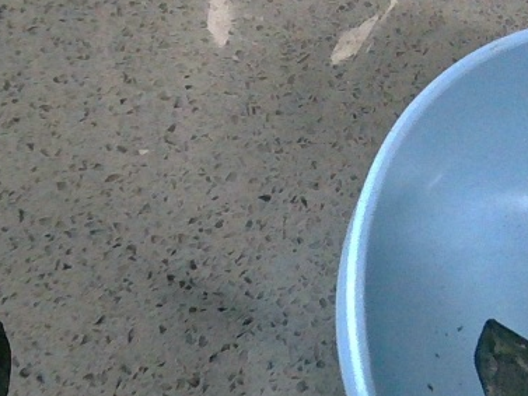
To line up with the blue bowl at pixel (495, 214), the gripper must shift right.
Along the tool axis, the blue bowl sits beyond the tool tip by 3 inches.
